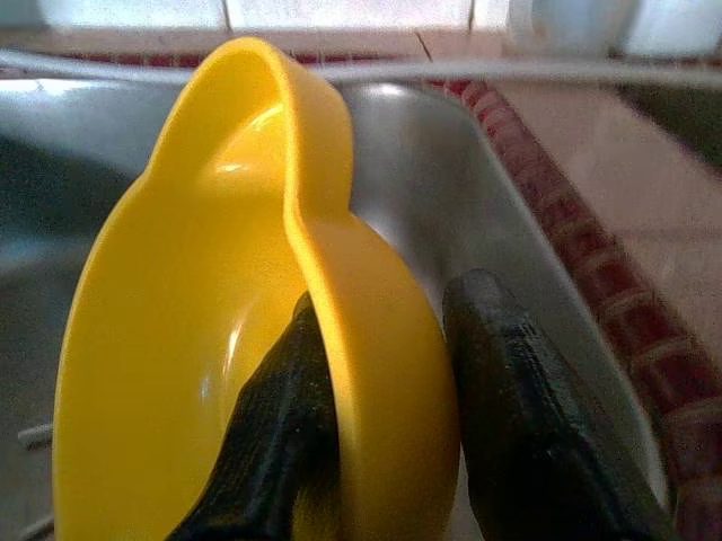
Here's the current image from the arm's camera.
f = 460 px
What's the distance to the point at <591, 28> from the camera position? 25.7 cm, roughly.
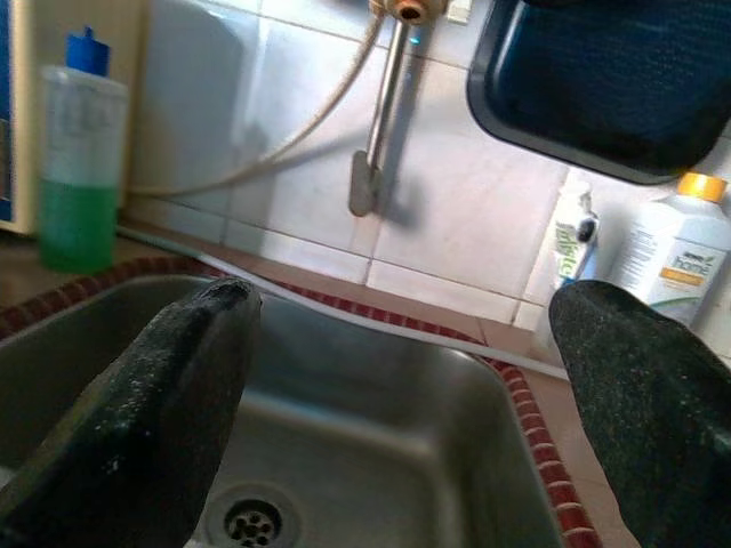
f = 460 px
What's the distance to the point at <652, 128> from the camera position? 45.6 cm, roughly.
